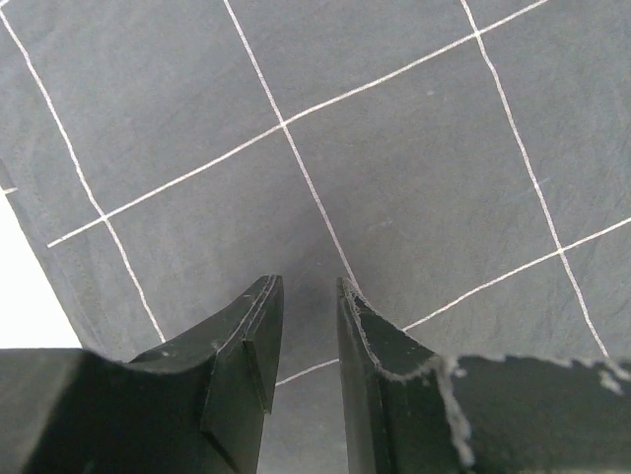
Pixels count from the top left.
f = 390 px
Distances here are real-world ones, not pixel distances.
The distance of the spot at (609, 323) from the spot at (332, 327) is about 12 cm.
The range from the camera to the spot at (250, 397) is 9 cm.
From the lens, the spot at (86, 92) is about 16 cm away.
